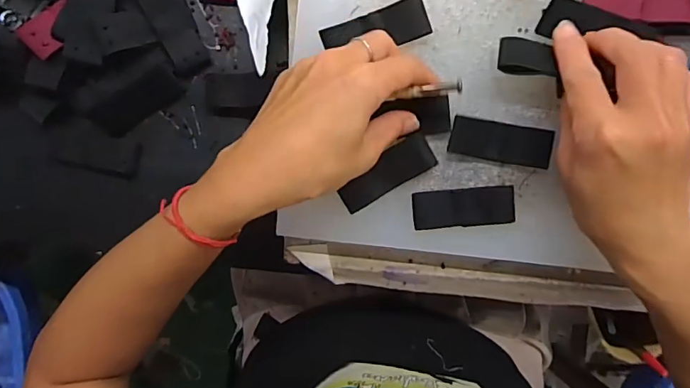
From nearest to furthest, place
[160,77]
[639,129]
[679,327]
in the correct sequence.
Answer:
1. [639,129]
2. [679,327]
3. [160,77]

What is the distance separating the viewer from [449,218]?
32.1 cm

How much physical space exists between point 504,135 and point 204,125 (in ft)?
0.714

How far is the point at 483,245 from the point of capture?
0.347 meters

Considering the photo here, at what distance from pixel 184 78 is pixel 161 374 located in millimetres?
1013

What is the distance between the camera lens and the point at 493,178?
12.67 inches

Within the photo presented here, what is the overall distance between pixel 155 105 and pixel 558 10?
0.927 feet

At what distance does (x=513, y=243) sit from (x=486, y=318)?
0.133m

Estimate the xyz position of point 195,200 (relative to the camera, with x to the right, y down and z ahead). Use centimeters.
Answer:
(-8.0, 0.3, 25.2)

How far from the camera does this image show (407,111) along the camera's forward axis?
300mm

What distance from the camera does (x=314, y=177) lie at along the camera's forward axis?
24.3cm

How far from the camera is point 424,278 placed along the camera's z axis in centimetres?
35.6

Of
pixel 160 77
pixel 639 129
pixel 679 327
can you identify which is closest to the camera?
pixel 639 129

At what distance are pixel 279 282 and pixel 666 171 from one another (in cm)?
33.8

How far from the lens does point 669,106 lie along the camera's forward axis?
249 mm

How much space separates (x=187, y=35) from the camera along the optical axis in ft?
1.114

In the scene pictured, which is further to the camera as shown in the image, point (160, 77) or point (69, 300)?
point (160, 77)

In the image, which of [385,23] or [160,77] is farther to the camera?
[160,77]

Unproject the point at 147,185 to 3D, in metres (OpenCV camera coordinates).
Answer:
(-0.153, -0.006, 0.365)

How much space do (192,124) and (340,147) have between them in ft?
0.537

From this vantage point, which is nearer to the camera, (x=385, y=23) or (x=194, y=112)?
(x=385, y=23)

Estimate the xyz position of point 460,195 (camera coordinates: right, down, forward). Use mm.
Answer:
(77, 1, 321)

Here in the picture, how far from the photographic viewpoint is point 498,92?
31.7cm
